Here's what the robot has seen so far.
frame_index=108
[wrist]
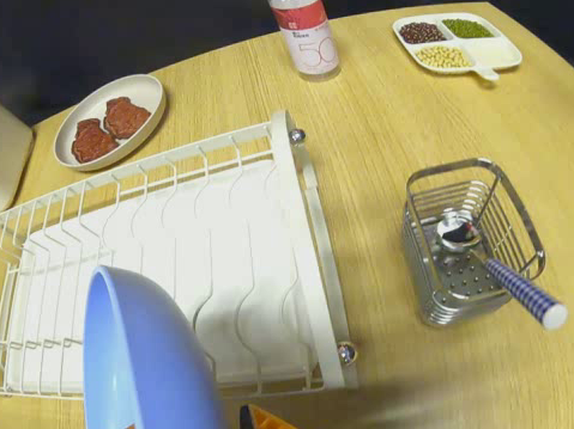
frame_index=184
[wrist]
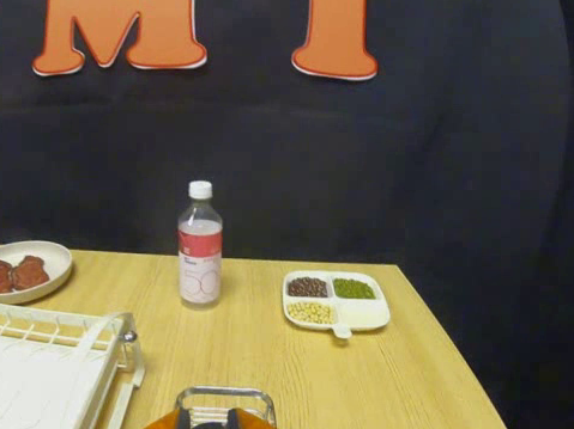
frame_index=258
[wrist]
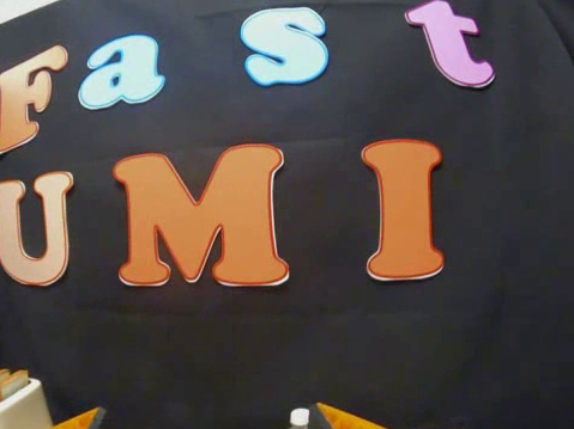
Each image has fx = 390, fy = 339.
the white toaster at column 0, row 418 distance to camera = 40.7cm
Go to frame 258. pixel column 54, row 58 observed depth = 78.7cm
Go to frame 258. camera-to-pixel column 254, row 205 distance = 70.9cm
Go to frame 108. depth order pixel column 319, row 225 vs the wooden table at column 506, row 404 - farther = pixel column 319, row 225
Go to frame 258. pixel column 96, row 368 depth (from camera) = 70.1cm
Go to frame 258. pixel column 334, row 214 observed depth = 70.5cm
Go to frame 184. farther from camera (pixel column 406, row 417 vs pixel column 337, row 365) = pixel column 337, row 365
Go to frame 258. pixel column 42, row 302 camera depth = 72.2cm
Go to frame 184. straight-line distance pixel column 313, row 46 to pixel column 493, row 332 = 77.9cm
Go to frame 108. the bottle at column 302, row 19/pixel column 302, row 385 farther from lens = the bottle at column 302, row 19
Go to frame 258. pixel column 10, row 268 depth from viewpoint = 73.2cm
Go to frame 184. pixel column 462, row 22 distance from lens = 61.0cm
